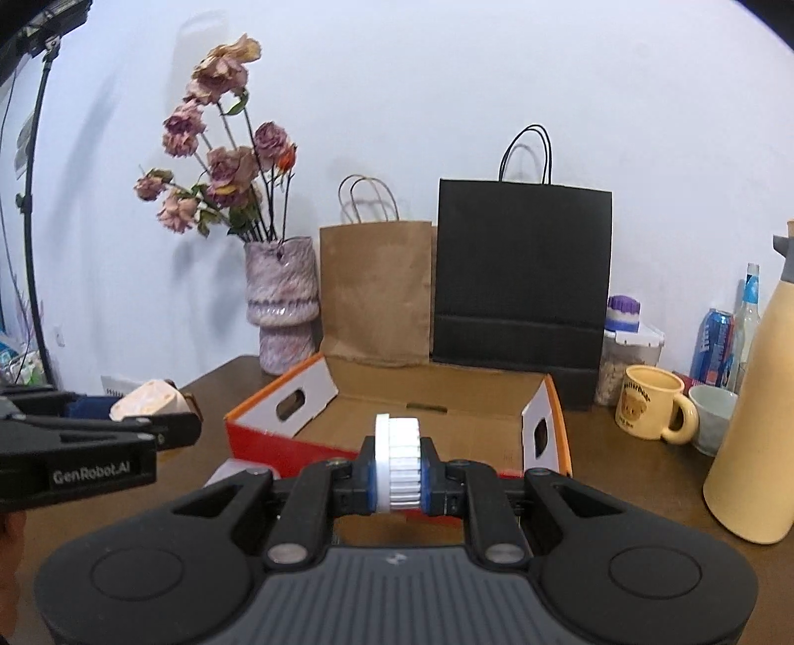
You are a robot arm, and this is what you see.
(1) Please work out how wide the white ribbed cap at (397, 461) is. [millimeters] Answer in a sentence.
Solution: The true width of the white ribbed cap at (397, 461) is 14 mm.
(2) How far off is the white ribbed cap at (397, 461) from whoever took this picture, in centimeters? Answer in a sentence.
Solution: Relative to the camera, the white ribbed cap at (397, 461) sits at a depth of 11.0 cm.
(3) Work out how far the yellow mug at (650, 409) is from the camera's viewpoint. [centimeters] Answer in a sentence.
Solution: The yellow mug at (650, 409) appears at a camera distance of 41.4 cm.
